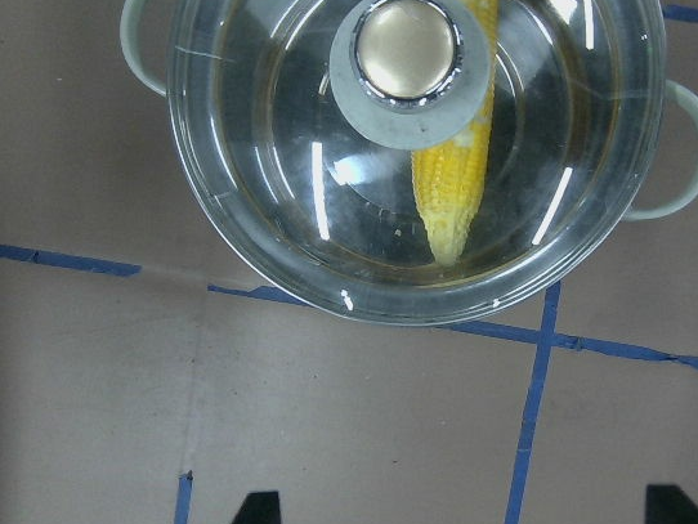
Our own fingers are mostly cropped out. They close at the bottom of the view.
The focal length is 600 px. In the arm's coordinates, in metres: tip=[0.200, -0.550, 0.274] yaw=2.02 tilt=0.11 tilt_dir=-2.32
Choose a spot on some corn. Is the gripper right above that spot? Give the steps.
Corn: at (451, 195)
Going straight down, the gripper lands at: (447, 359)
Offset right in the picture ≈ 0.002 m
Offset up in the picture ≈ 0.106 m
Picture right, in the arm's axes = (cos(yaw), sin(yaw)) = (cos(2.02), sin(2.02)) = (-0.434, 0.901)
Picture up, in the arm's axes = (-sin(yaw), cos(yaw)) = (-0.901, -0.434)
Move = offset right · picture right + offset up · picture up = 0.002 · (-0.434, 0.901) + 0.106 · (-0.901, -0.434) = (-0.096, -0.044) m
Target = tip + move = (0.200, -0.550) + (-0.096, -0.044) = (0.104, -0.594) m
Length of the move = √((-0.096)² + (-0.044)²) = 0.106 m
Lined up (within 0.02 m)? 0.106 ≥ 0.02, so no
